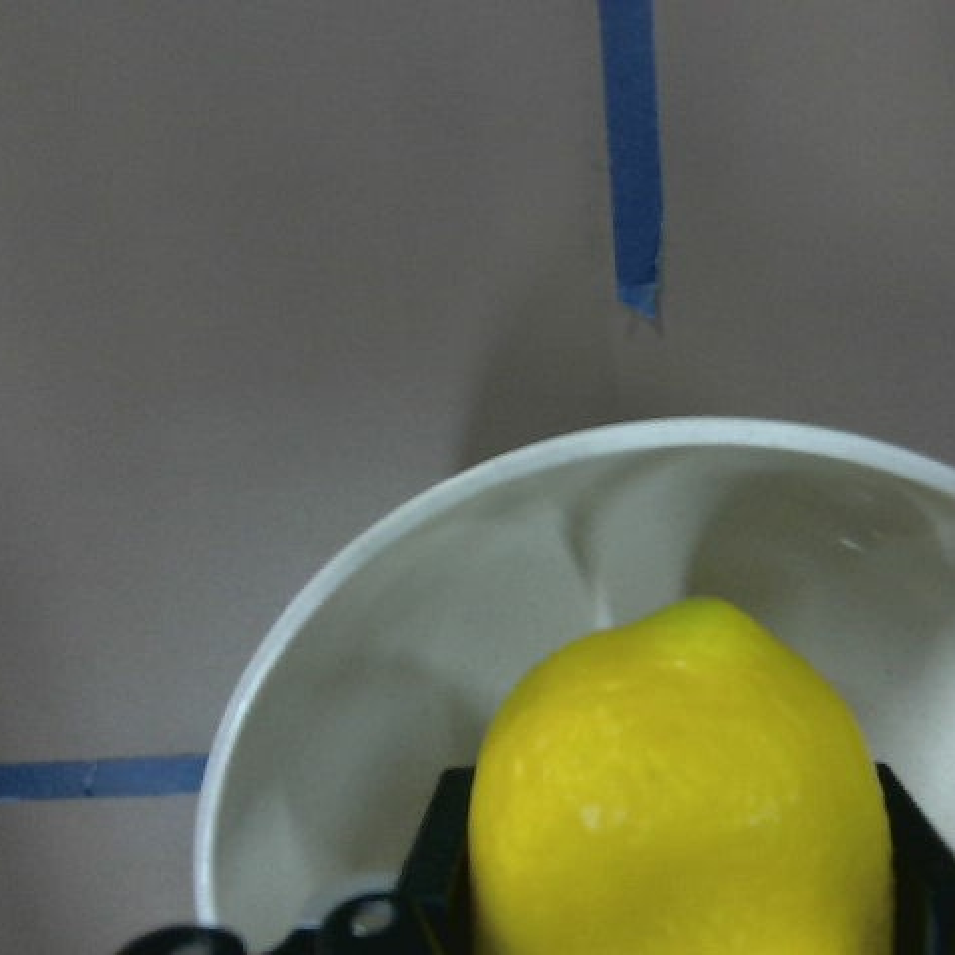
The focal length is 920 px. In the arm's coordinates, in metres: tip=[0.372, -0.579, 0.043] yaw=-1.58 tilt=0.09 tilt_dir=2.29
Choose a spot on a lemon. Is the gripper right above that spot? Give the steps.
Lemon: pixel (677, 796)
Where the gripper would land: (664, 704)
Error right in the image ≈ 0.002 m
Error up in the image ≈ 0.021 m (as if seen from straight overhead; perspective puts the point's pixel below the landing spot)
Image right, in the arm's axes = (cos(yaw), sin(yaw)) = (cos(-1.58), sin(-1.58)) = (-0.009, -1.000)
Image up, in the arm's axes = (-sin(yaw), cos(yaw)) = (1.000, -0.009)
Move = error right × image right + error up × image up = 0.002 × (-0.009, -1.000) + 0.021 × (1.000, -0.009) = (0.021, -0.002) m
Target = tip + move = (0.372, -0.579) + (0.021, -0.002) = (0.393, -0.581) m
Distance to move = √(0.021² + (-0.002)²) = 0.021 m
Lined up (within 0.02 m)? 0.021 ≥ 0.02, so no
